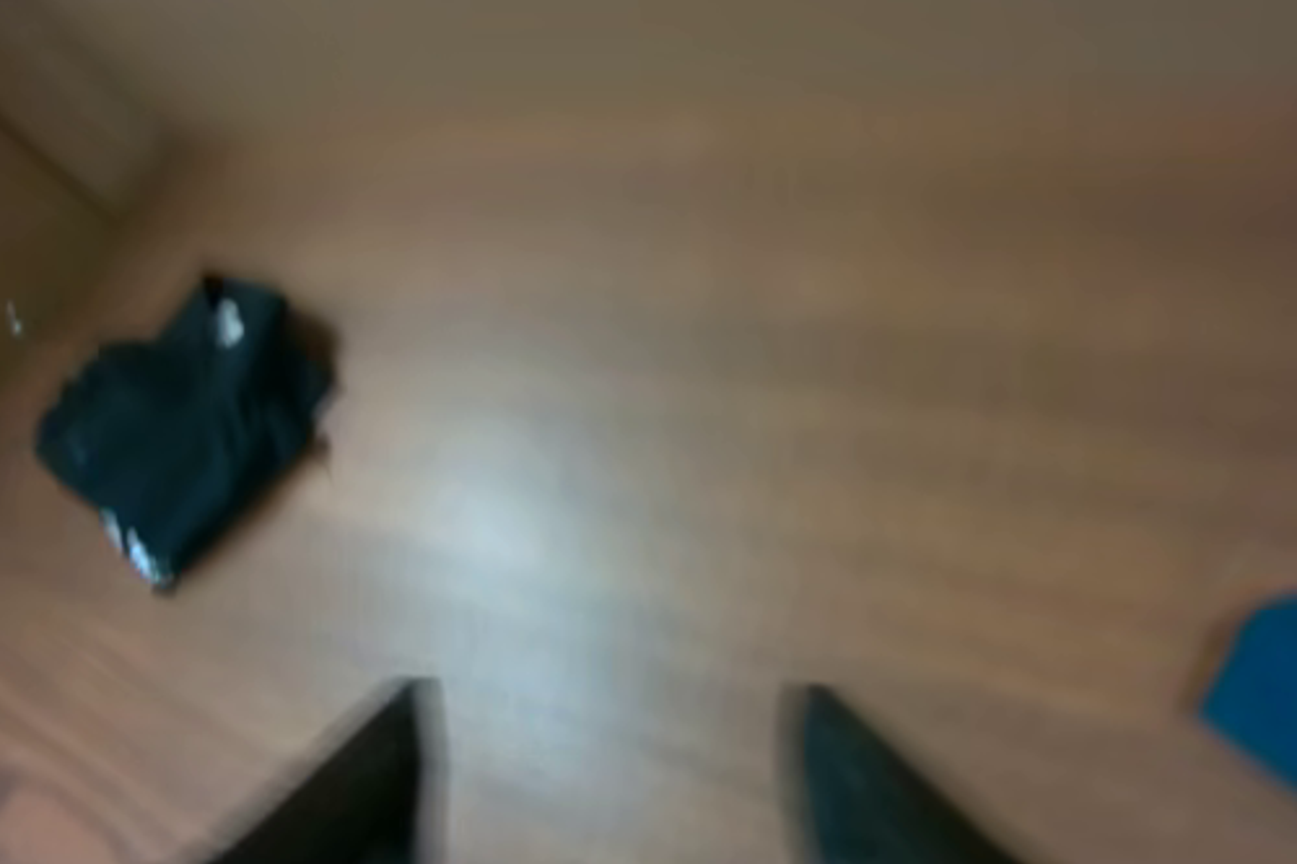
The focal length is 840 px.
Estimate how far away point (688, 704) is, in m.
0.438
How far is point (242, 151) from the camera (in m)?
0.862
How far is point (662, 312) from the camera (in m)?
0.572
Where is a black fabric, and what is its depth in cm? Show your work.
Location: (180, 424)
Opposite edges: (96, 506), (289, 313)
Size in pixels = sqrt((289 - 96)^2 + (506 - 313)^2) = 273 px
Actual size ≈ 19.5 cm
Distance from the camera = focal length * actual size / size in pixels = 840 * 19.5 / 273 = 60.0 cm
